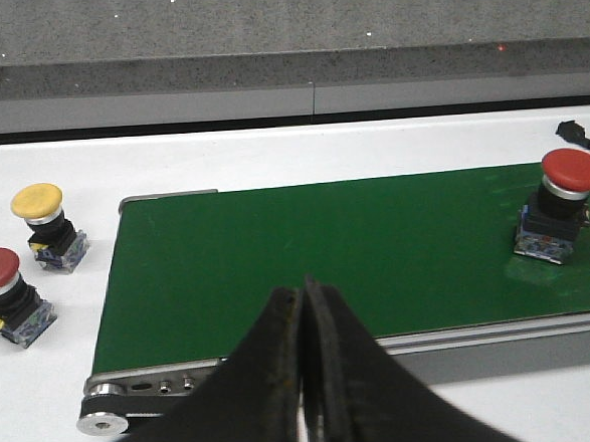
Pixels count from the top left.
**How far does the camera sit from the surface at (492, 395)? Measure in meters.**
about 0.354 m

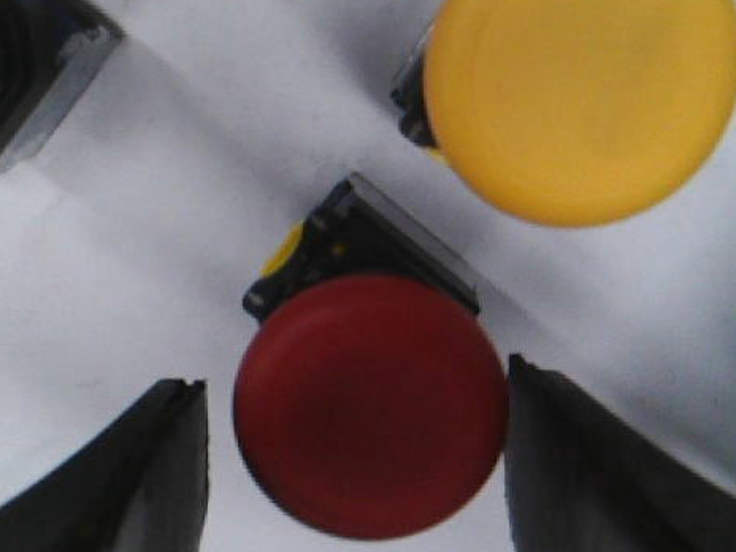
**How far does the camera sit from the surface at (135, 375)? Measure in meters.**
about 0.187 m

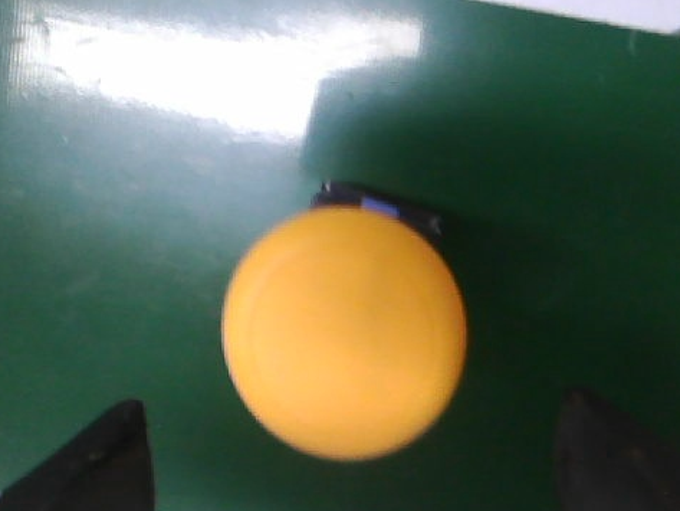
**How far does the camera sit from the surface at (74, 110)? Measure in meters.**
about 0.181 m

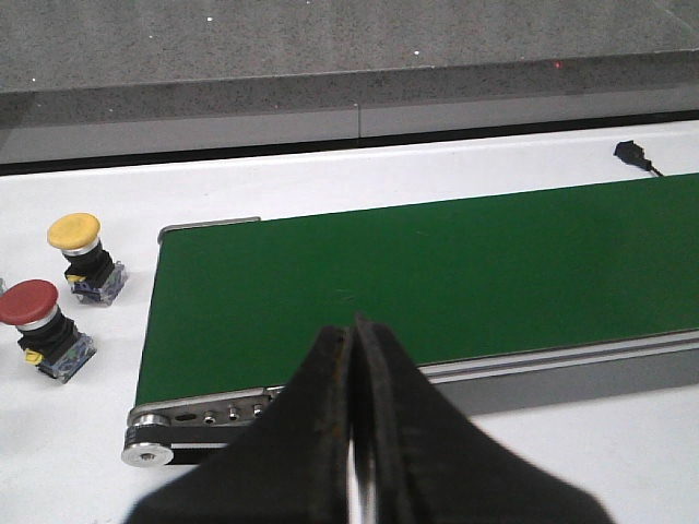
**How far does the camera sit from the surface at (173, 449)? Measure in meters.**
about 0.303 m

